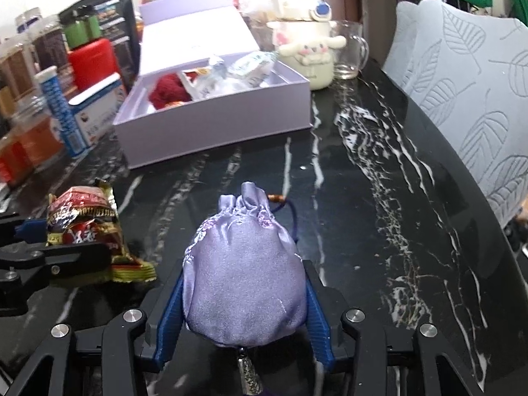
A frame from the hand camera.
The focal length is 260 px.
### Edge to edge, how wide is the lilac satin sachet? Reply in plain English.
4.9 cm, roughly.

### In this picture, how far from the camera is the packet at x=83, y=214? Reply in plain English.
Its depth is about 13.3 cm.

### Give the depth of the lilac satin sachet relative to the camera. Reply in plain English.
It's about 9.0 cm away.

